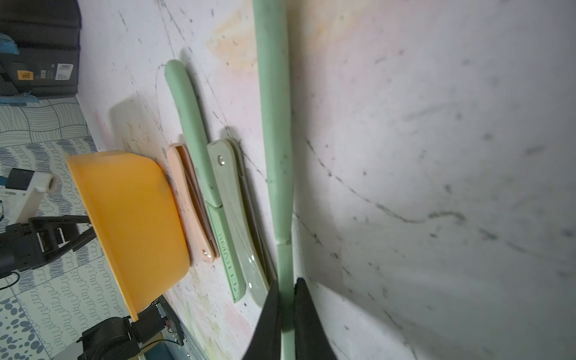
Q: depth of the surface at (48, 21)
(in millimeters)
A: 253 millimeters
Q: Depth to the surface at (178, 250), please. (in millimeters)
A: 218 millimeters
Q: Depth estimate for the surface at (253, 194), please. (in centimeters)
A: 11.6 centimeters
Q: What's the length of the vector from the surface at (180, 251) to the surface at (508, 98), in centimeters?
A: 25.6 centimeters
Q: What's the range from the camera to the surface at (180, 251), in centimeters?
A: 22.0 centimeters
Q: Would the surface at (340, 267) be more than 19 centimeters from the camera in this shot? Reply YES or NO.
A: NO
